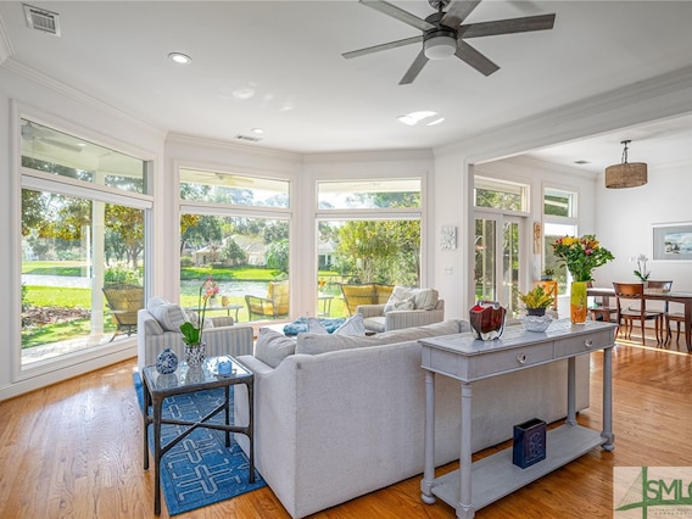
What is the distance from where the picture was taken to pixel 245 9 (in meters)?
2.92

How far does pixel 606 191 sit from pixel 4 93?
9.46 metres

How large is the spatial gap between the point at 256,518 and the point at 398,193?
556 cm

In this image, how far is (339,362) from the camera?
2.13 m

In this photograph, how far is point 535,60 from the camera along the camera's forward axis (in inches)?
144

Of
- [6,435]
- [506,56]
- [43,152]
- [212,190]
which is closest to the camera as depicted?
[6,435]

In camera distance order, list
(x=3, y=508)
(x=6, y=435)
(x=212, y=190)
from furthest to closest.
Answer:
(x=212, y=190) → (x=6, y=435) → (x=3, y=508)

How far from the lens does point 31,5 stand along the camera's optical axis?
9.56 ft

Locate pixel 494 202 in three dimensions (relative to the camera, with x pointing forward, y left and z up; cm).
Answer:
(693, -249, 95)

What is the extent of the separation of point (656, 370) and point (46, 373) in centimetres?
655

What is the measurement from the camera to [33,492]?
2.34 meters

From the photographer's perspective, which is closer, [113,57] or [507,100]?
[113,57]

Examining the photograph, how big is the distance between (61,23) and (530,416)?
4562 mm

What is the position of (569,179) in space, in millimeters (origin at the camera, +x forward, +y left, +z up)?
(7982, -4331, 1546)

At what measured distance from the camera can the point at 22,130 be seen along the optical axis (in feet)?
13.2

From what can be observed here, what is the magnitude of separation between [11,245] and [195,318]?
5.77ft

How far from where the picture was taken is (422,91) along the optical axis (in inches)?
172

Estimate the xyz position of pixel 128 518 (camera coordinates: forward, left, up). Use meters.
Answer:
(2.10, 1.10, -1.31)

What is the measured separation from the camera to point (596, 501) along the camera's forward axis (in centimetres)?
224

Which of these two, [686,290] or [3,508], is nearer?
[3,508]

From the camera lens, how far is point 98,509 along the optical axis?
2174mm

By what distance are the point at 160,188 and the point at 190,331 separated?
3.71 m

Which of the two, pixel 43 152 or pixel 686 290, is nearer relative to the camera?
pixel 43 152
